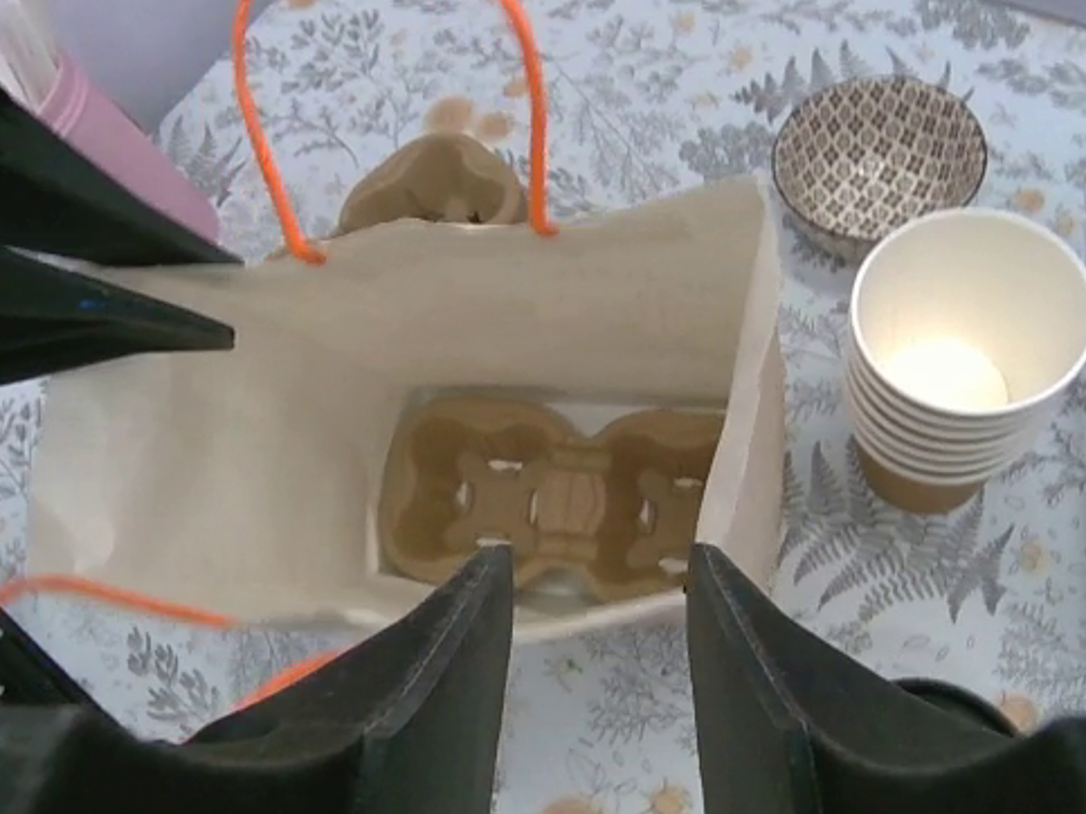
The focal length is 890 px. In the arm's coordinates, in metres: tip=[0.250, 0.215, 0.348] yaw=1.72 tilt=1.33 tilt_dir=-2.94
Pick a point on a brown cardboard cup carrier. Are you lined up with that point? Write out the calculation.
Brown cardboard cup carrier: pixel (536, 493)
Spot straight below the gripper: (745, 777)
Offset right in the image ≈ -0.097 m
Offset up in the image ≈ 0.141 m
Image right, in the arm's axes = (cos(yaw), sin(yaw)) = (cos(1.72), sin(1.72)) = (-0.149, 0.989)
Image up, in the arm's axes = (-sin(yaw), cos(yaw)) = (-0.989, -0.149)
Move = offset right × image right + offset up × image up = -0.097 × (-0.149, 0.989) + 0.141 × (-0.989, -0.149) = (-0.125, -0.117) m
Goal = tip + move = (0.250, 0.215) + (-0.125, -0.117) = (0.125, 0.098) m
Length of the move = √((-0.125)² + (-0.117)²) = 0.171 m
Lined up (within 0.02 m)? 0.171 ≥ 0.02, so no
